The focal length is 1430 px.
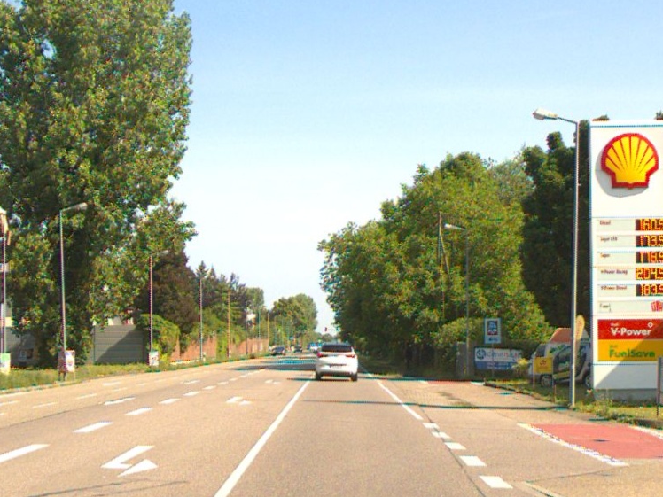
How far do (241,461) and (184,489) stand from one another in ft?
12.0

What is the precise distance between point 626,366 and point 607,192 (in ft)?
14.2

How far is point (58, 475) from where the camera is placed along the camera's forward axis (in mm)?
16249

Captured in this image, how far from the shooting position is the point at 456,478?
53.5 ft

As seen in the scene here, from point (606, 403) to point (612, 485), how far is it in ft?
56.0

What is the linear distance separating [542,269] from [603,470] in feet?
163

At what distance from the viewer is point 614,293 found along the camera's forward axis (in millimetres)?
37126

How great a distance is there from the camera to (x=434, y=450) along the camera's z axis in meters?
20.4

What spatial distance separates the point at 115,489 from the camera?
14.8 metres

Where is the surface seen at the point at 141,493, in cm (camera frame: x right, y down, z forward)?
(-191, 236, 1433)

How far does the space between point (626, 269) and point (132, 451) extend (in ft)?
67.0

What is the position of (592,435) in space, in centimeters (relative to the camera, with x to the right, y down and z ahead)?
(472, 321, 2562)

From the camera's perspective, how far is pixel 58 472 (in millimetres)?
16663

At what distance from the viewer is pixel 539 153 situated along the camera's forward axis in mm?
68413

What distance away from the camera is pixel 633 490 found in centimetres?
1521

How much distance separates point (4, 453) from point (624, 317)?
2161 cm

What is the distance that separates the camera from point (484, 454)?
1978cm

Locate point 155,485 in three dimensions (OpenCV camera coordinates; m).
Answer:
(-1.90, 2.42, 15.33)
